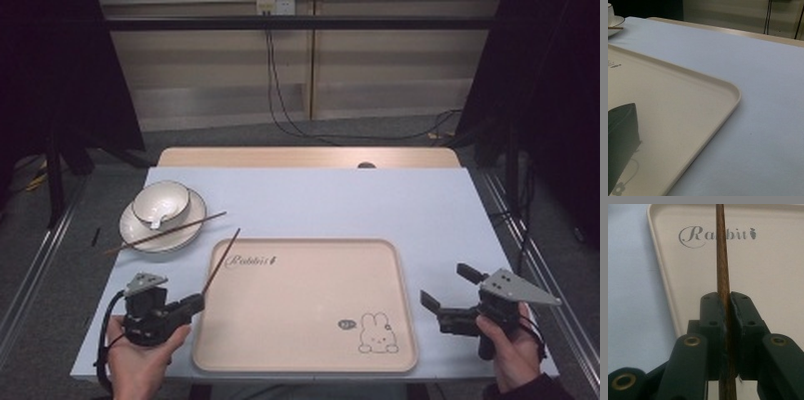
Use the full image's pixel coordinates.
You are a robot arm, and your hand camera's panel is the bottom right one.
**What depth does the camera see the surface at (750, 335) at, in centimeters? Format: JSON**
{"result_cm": 7.7}

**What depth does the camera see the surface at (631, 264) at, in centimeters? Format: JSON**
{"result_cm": 17.9}

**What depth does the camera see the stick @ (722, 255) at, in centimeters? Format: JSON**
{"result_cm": 12.4}

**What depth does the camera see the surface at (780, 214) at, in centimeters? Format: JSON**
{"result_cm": 28.4}

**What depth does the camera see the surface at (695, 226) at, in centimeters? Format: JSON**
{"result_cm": 22.3}

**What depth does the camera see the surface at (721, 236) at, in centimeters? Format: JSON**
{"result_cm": 13.7}

